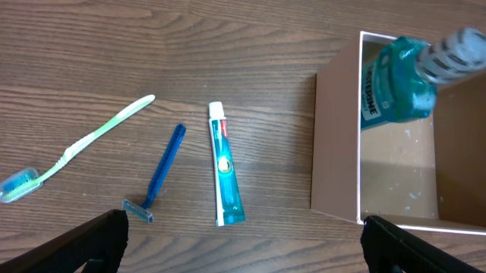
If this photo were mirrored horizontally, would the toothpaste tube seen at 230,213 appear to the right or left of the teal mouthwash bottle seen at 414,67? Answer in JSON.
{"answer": "right"}

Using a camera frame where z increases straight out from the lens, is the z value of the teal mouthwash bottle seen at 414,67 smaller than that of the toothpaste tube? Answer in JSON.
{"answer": "yes"}

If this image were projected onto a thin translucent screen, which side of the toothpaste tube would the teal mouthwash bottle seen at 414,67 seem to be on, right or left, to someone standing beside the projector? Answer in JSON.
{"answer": "right"}

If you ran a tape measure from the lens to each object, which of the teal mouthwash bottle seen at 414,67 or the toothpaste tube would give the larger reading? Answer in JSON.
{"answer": "the toothpaste tube"}

